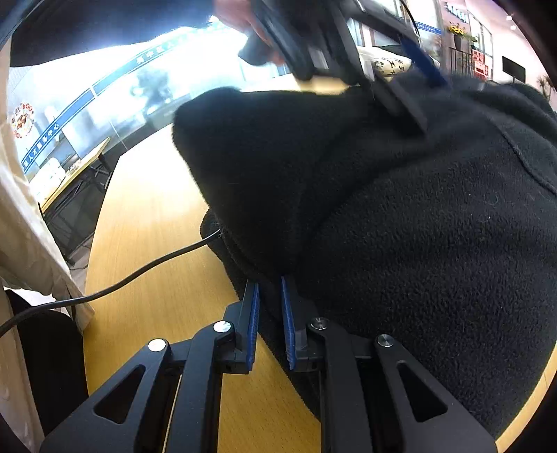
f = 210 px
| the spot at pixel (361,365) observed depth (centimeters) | 6 |
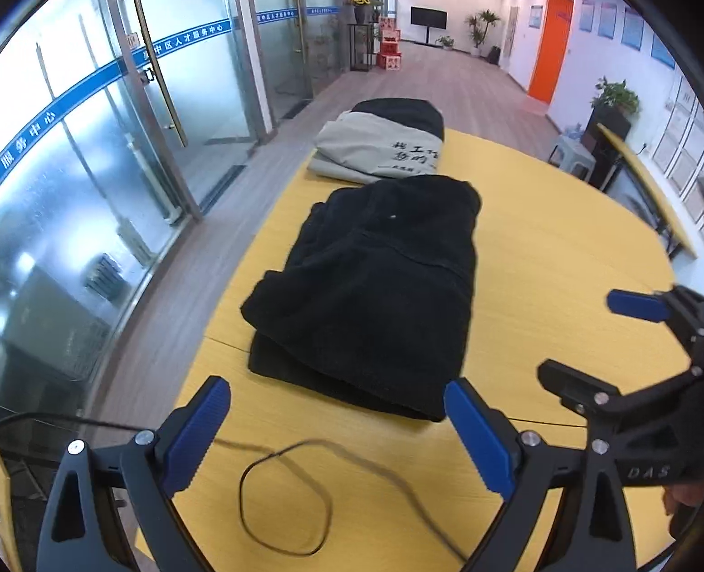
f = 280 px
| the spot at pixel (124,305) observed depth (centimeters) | 117 |
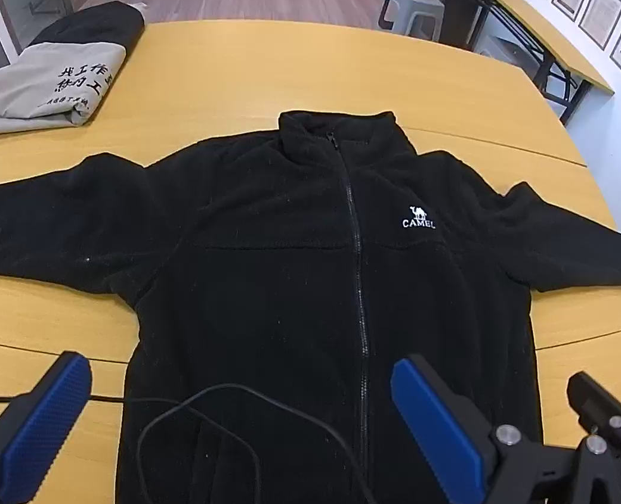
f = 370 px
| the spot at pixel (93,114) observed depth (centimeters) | 53 |
